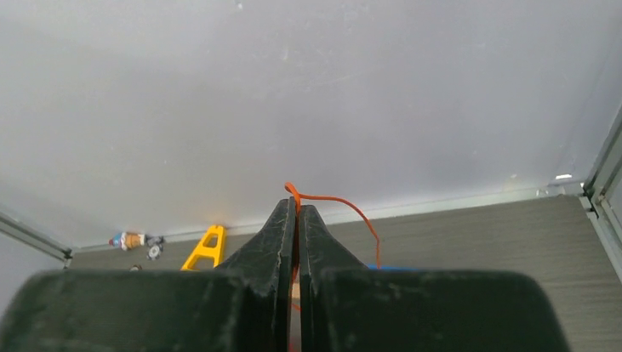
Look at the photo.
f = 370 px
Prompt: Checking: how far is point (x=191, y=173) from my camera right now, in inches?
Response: The depth is 26.1 inches.

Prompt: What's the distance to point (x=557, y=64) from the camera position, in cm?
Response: It's 45.6 centimetres away.

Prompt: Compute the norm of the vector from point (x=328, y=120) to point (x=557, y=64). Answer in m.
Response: About 0.301 metres, straight-line.

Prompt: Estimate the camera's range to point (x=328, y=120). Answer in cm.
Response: Roughly 54.6 centimetres.

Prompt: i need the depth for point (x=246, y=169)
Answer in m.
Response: Roughly 0.648 metres.

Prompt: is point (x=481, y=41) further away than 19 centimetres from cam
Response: yep

